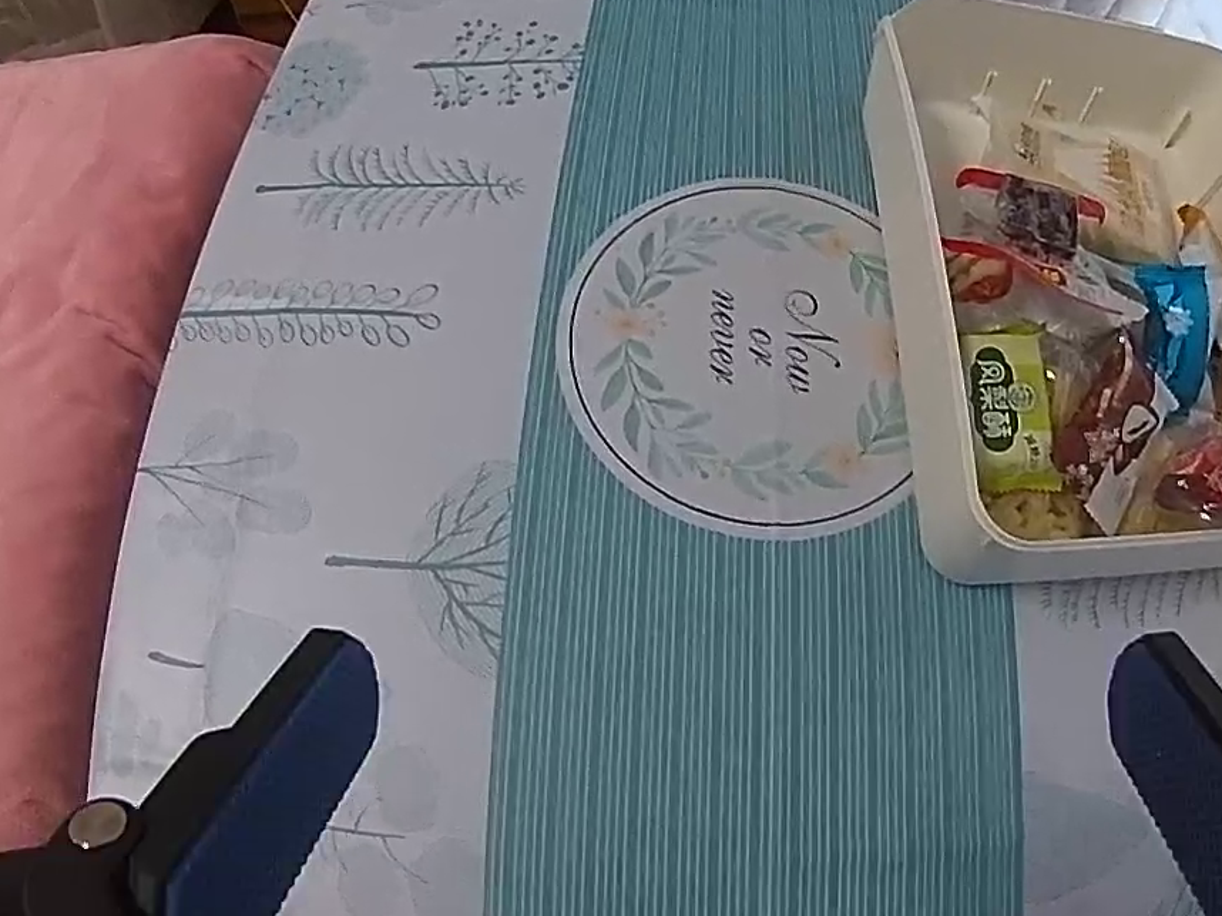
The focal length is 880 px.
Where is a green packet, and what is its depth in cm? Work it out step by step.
Position in the image: (1011, 419)
Edges: (1001, 332), (1021, 490)
Size in pixels = √((1021 - 1001)² + (490 - 332)²) = 159 px
Real size ≈ 6.9 cm
Depth = focal length × real size / size in pixels = 880 × 6.9 / 159 = 38.2 cm
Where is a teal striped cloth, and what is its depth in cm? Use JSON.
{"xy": [758, 779], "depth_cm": 34.8}
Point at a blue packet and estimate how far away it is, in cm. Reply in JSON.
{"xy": [1178, 335], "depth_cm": 38.1}
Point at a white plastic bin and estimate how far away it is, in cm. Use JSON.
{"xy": [1178, 97], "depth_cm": 51.4}
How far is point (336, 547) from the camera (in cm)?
37.3
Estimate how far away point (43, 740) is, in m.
0.426
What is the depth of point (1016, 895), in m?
0.332
